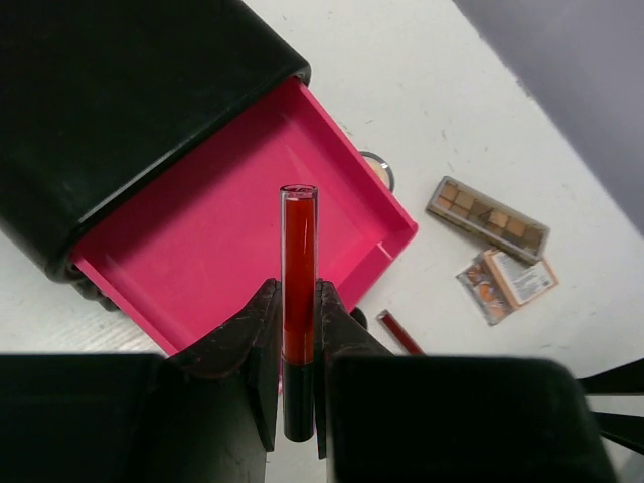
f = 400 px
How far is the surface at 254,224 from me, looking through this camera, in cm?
About 26 cm.
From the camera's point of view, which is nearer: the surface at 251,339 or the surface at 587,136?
The surface at 251,339.
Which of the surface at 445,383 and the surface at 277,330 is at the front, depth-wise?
The surface at 445,383.
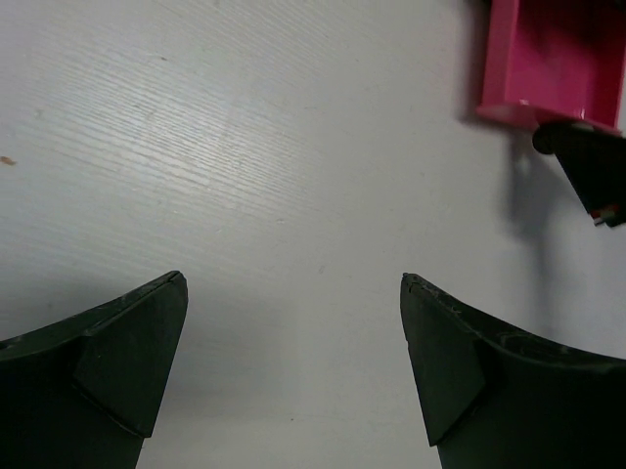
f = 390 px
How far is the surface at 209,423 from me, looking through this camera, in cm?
About 26 cm.
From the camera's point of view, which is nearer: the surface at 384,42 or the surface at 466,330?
The surface at 466,330.
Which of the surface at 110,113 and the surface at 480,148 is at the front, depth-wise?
The surface at 110,113.
